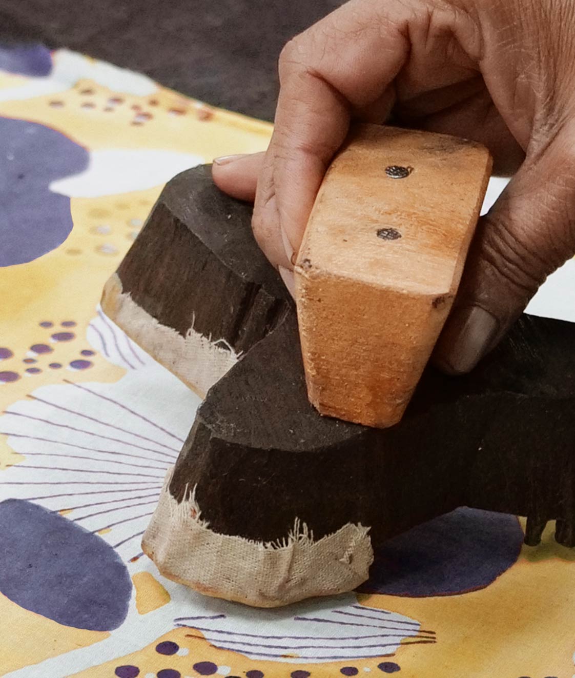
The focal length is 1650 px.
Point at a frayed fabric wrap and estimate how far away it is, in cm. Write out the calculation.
Position in the image: (254, 558)
Edge pixels: (142, 541), (366, 574)
Apparent size = sqrt((366 - 142)^2 + (574 - 541)^2) = 226 px
Actual size ≈ 6.5 cm
Distance from the camera = focal length * actual size / apparent size = 1650 * 6.5 / 226 = 47.5 cm
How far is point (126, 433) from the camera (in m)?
0.56
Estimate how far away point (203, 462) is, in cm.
46.7
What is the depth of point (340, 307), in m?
0.44
